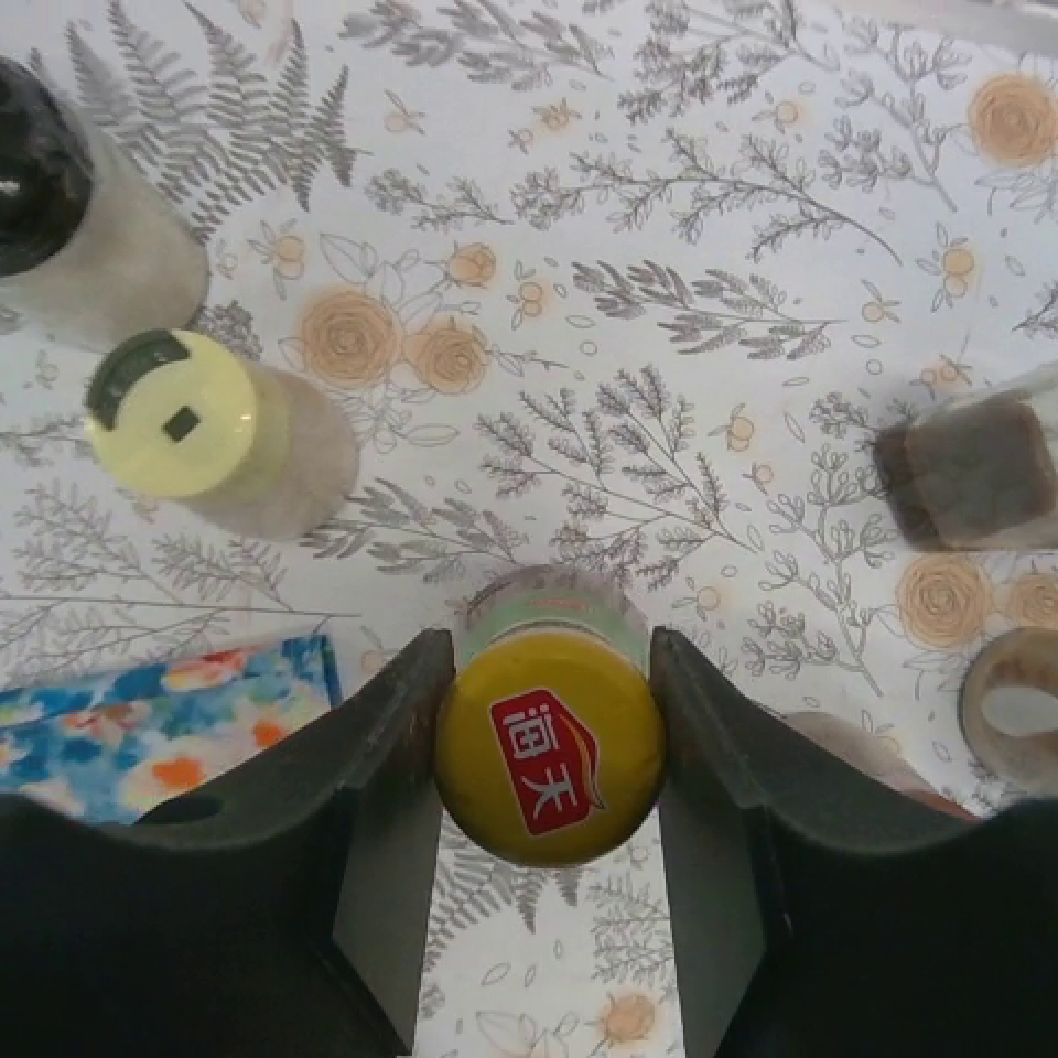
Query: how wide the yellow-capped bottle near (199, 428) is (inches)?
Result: 1.7 in.
